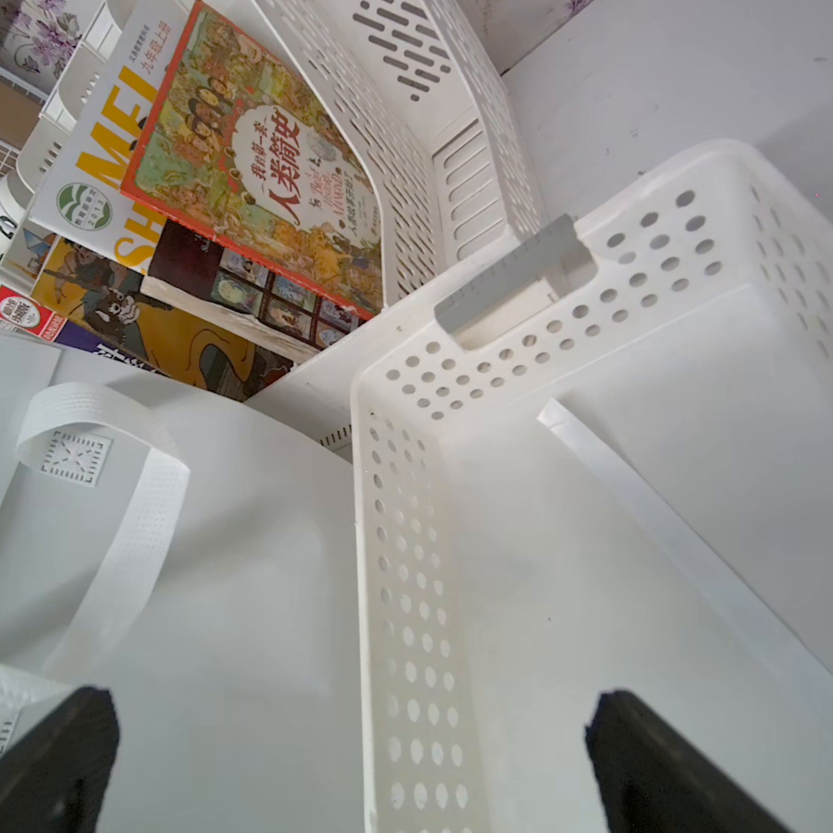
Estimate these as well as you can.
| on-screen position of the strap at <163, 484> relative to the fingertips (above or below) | Above |
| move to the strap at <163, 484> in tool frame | Left 0.09 metres / down 0.05 metres / forward 0.16 metres |
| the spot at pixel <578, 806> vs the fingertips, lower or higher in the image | Lower |
